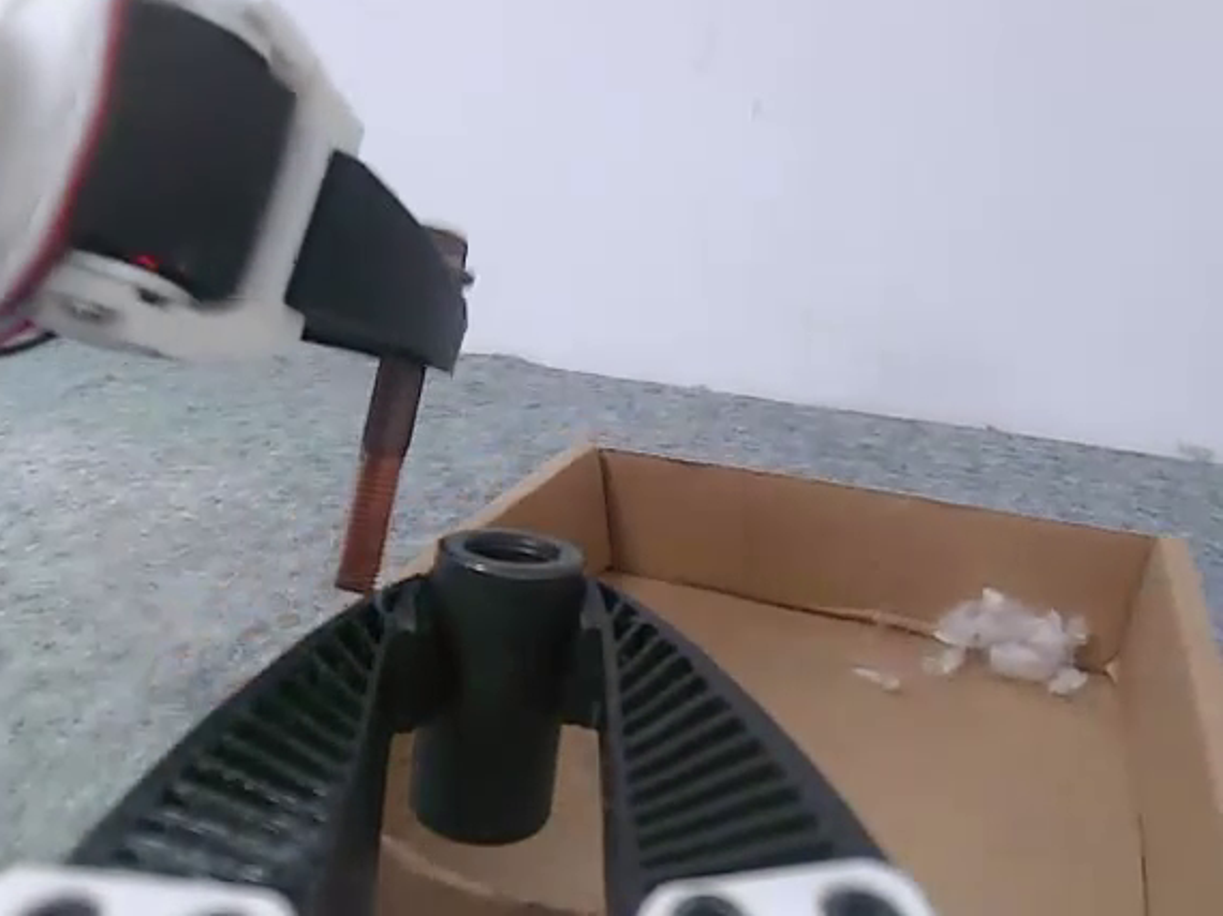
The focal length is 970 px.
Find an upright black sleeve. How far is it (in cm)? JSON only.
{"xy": [490, 691], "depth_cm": 11.1}
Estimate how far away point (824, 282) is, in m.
0.397
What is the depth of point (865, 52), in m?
0.359
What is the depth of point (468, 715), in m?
0.112
